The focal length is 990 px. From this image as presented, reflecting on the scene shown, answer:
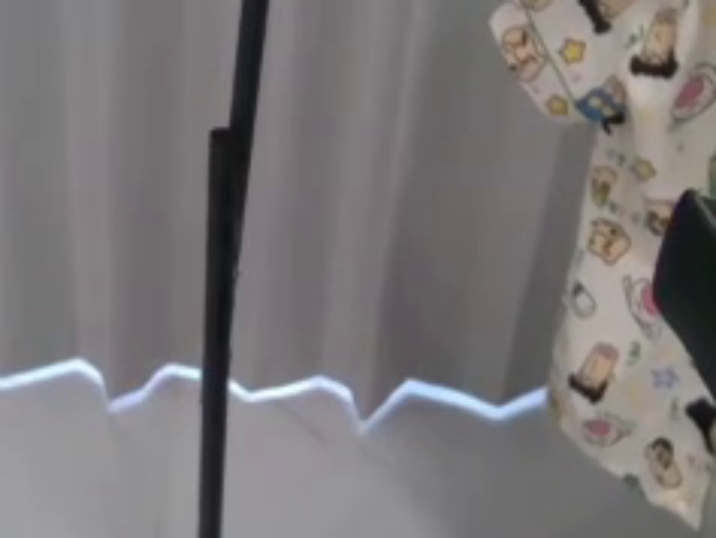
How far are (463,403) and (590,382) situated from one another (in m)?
0.658

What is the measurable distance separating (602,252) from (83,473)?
79.8cm

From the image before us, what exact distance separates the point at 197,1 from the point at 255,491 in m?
0.689

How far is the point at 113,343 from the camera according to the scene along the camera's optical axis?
1495 millimetres

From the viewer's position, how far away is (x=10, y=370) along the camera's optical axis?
1504 millimetres

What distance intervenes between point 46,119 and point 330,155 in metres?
0.404

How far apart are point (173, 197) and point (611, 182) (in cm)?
67.6

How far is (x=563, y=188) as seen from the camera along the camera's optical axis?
1465 mm

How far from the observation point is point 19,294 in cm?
144.9

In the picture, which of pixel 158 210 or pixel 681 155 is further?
pixel 158 210

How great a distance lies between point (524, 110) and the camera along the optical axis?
55.09 inches

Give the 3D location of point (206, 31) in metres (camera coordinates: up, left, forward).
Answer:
(0.315, 0.203, 1.282)

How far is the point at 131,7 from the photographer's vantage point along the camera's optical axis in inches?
48.98

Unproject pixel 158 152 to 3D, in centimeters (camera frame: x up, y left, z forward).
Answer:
(16.4, 28.5, 136.2)

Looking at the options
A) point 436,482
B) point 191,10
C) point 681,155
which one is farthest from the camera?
point 436,482

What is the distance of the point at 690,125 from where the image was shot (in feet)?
2.856

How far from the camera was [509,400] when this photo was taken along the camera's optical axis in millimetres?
1656

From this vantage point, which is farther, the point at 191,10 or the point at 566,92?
the point at 191,10

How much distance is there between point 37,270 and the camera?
4.711 ft

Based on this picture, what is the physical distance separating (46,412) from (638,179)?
3.117 feet

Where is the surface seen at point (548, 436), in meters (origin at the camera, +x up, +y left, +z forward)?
(-0.267, -0.294, 1.618)

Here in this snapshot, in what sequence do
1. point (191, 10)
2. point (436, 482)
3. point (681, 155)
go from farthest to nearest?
1. point (436, 482)
2. point (191, 10)
3. point (681, 155)

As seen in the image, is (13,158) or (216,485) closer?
(216,485)
